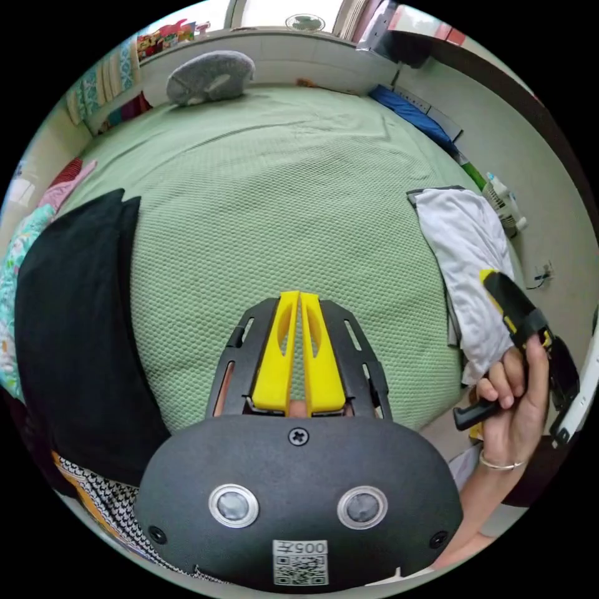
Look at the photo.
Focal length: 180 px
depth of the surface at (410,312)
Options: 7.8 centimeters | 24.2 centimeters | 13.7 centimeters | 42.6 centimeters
24.2 centimeters
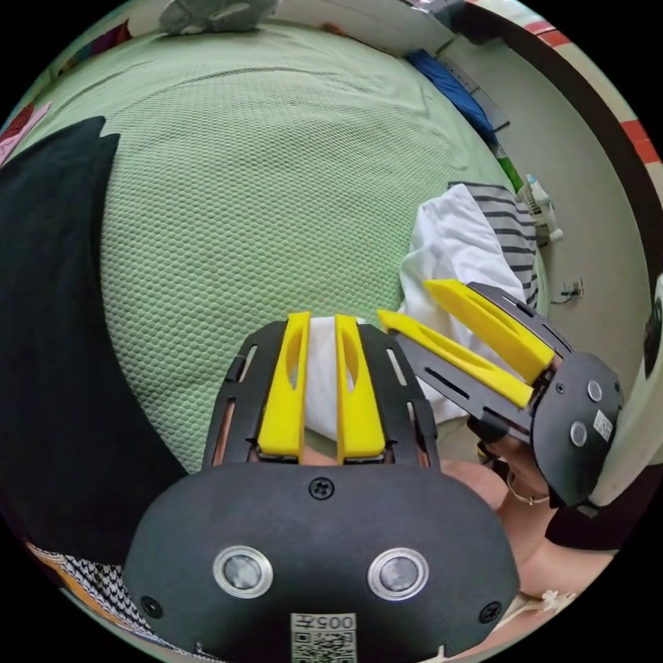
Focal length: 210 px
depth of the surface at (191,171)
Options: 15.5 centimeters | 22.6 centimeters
15.5 centimeters
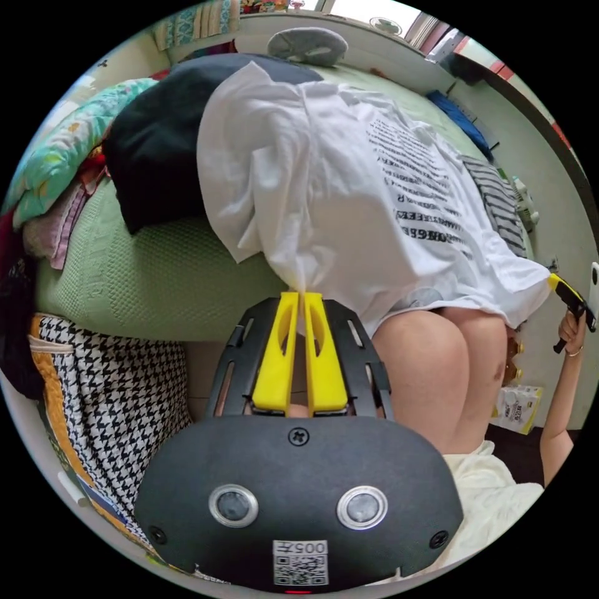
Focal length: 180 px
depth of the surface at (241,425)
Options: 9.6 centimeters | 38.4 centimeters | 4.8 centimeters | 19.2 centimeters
4.8 centimeters
